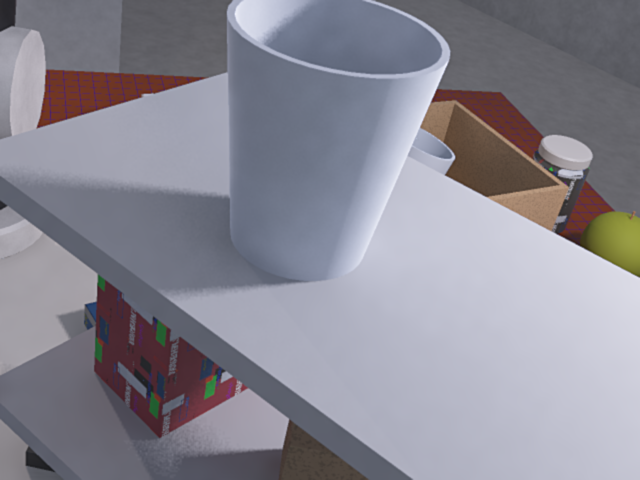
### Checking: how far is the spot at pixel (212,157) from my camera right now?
around 40.9 cm

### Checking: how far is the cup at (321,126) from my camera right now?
around 29.0 cm

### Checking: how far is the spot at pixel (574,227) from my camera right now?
around 104.8 cm

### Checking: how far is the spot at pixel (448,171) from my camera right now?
around 102.4 cm

